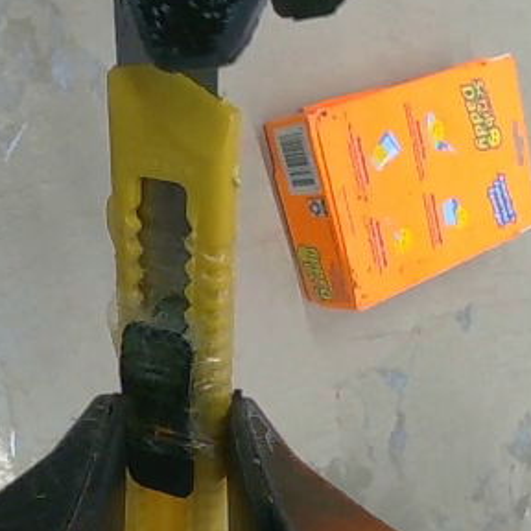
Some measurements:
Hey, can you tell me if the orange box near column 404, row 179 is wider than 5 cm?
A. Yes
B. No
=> A
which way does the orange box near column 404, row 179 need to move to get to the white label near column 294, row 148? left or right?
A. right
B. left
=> B
